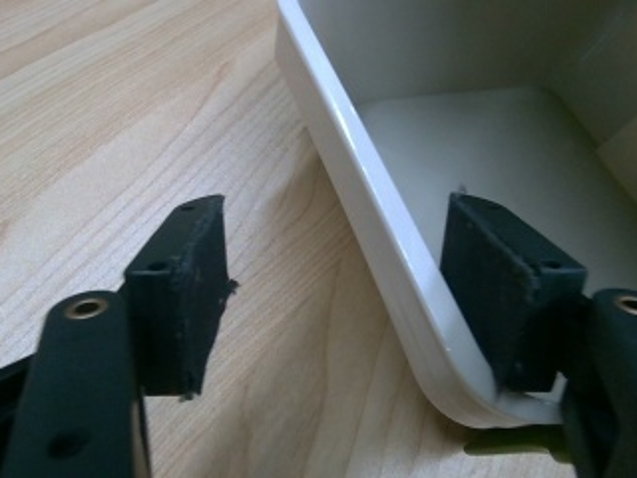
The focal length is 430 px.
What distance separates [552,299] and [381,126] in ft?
0.43

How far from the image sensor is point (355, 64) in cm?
17.6

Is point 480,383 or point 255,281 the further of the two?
point 255,281

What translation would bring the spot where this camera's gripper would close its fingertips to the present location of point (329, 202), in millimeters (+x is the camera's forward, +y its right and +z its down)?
(59, -3, -17)

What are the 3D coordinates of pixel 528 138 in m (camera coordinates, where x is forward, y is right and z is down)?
(0.202, 0.097, -0.047)

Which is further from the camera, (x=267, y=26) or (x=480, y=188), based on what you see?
(x=267, y=26)

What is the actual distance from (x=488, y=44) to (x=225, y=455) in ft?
0.62

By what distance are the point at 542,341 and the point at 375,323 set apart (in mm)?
76

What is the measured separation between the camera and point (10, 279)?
0.433ft

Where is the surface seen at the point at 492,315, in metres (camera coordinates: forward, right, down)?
(0.084, 0.033, 0.015)

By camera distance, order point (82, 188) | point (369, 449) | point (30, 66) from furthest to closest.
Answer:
point (30, 66), point (82, 188), point (369, 449)

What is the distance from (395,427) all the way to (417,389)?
1.4 centimetres

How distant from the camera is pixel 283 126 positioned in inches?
7.32

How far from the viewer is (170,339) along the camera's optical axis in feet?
0.25

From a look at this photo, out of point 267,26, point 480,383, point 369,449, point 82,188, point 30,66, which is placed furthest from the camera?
point 267,26

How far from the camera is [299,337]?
0.14m

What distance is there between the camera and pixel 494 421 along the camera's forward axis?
0.262 feet

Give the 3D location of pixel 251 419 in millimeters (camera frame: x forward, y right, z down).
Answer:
(126, -20, 53)

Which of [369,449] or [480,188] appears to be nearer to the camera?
[369,449]

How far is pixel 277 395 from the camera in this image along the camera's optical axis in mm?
130

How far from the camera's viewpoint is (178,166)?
6.50 inches

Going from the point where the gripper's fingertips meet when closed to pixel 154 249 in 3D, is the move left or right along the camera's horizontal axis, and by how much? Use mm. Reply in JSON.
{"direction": "left", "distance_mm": 38}

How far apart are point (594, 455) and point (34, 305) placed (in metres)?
0.14

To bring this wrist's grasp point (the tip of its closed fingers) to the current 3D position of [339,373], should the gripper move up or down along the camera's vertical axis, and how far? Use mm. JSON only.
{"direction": "down", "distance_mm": 41}

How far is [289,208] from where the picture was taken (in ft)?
0.54

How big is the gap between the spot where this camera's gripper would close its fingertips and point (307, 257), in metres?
0.05

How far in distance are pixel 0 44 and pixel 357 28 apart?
0.494 ft
